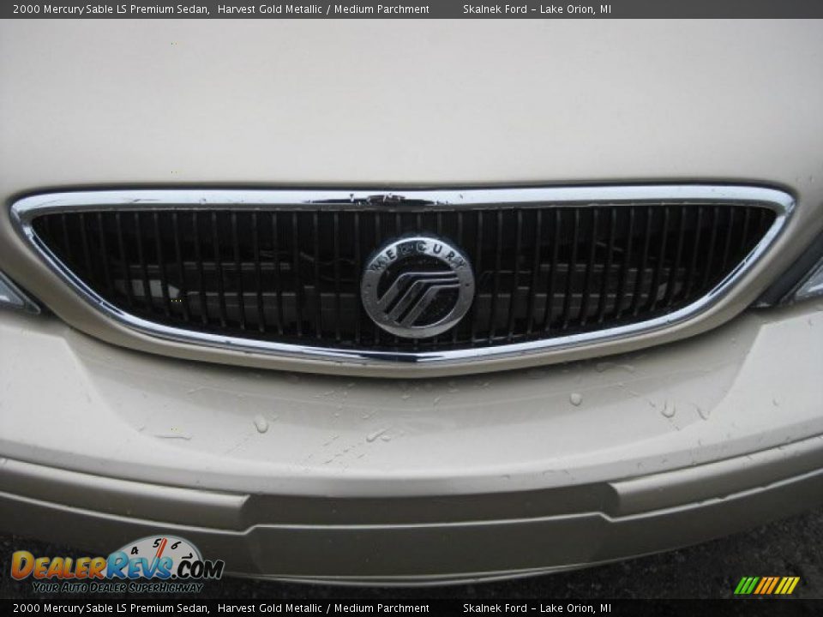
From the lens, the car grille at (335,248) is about 992 mm away.
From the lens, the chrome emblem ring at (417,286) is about 989 mm away.
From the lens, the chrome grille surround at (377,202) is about 960 mm away.
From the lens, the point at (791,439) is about 1043 mm away.
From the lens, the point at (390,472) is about 998 mm away.
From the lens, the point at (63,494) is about 1016 mm away.
